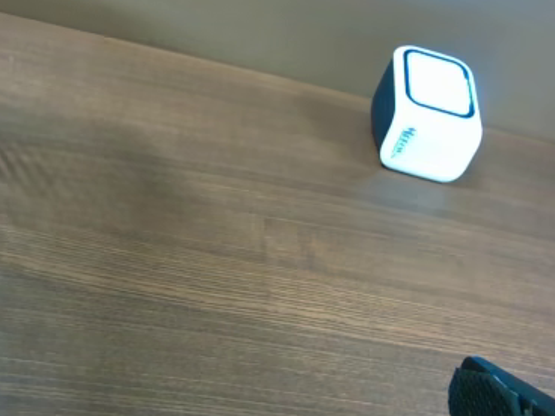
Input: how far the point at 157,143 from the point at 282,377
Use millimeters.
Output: 231
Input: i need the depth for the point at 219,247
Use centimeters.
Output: 34.5
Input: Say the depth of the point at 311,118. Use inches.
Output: 21.5
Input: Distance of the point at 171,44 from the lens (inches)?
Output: 22.7
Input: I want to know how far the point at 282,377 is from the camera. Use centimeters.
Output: 28.2
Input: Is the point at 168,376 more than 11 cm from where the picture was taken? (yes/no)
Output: yes
